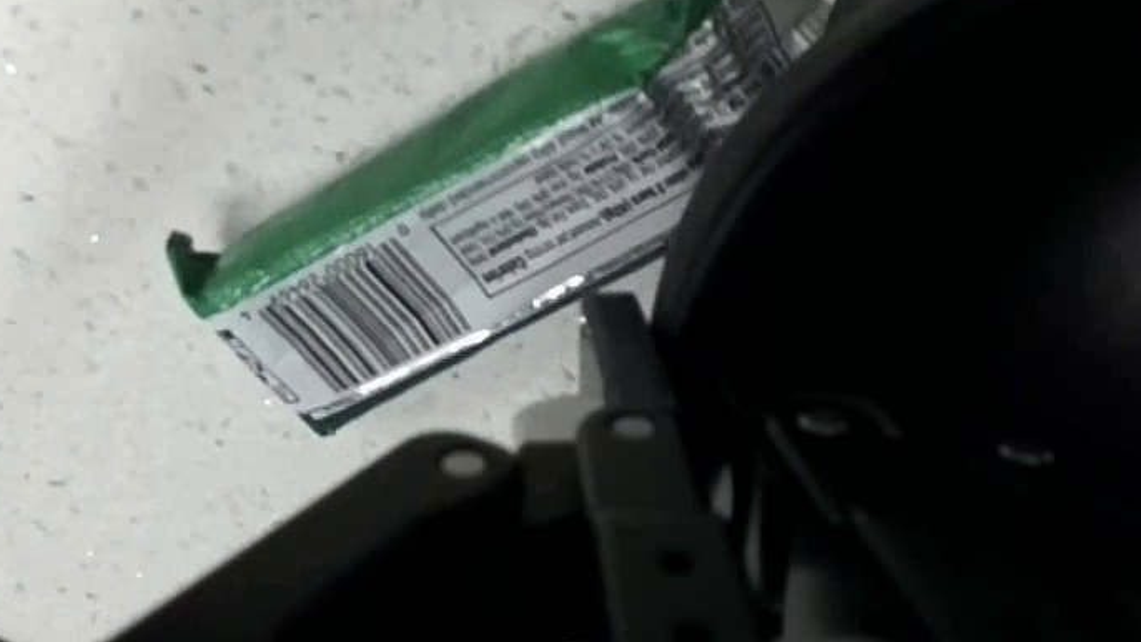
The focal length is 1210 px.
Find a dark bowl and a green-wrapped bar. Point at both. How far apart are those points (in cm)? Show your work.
Dark bowl: at (1128, 207), depth ≈ 17.7 cm
Green-wrapped bar: at (463, 193), depth ≈ 21.1 cm
Offset in the image plane ≈ 9.6 cm
Depth offset = 21.1 − 17.7 = 3.4 cm
Straight-line distance = √(offset in the image plane² + depth offset²) = √(9.6² + 3.4²) = 10.2 cm
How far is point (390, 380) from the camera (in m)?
0.234
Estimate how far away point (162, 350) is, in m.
0.265
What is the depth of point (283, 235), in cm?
22.7
